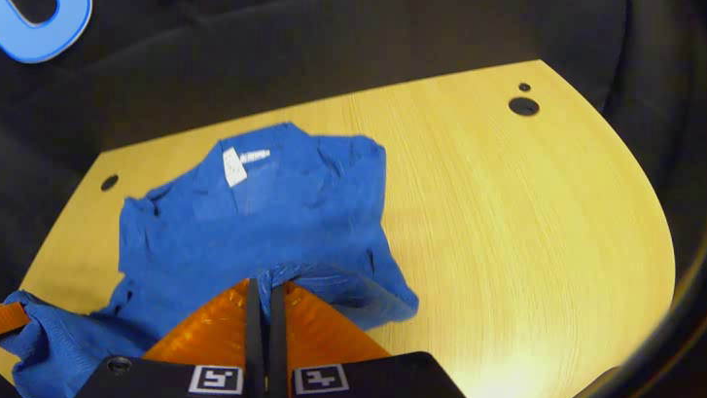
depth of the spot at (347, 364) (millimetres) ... 82
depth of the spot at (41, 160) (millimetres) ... 565
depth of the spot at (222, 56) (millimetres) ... 452
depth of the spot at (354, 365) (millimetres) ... 82
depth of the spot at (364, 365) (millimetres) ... 82
